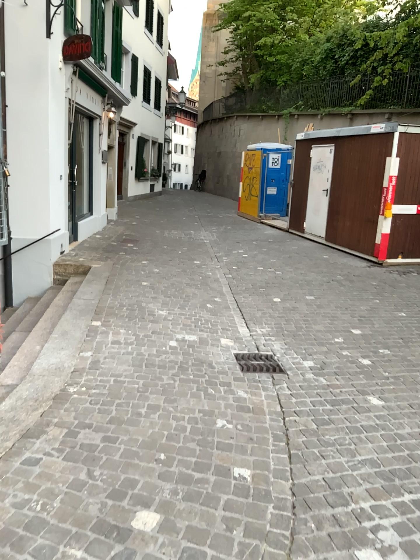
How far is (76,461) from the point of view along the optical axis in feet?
7.94

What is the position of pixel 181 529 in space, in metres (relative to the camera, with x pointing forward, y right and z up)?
(2.05, -0.13, -1.10)

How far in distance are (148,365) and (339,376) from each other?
1.54 m

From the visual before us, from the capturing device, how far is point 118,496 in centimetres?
221

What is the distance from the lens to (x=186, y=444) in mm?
2674

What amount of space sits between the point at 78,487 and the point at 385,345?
129 inches

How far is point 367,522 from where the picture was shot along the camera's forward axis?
218 centimetres

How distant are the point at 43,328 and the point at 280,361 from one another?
2219 millimetres

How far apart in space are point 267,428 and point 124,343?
162 centimetres

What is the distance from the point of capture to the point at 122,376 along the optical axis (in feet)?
11.3

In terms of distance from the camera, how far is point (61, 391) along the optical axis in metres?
3.11

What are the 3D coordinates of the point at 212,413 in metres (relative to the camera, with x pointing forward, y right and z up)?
(3.06, 0.01, -0.88)

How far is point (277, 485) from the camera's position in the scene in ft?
7.91

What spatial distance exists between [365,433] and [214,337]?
6.20 feet

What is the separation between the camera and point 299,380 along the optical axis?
3703 millimetres

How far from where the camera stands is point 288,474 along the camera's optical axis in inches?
98.7

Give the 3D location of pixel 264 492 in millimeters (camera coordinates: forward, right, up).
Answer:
(2355, 270, -1074)
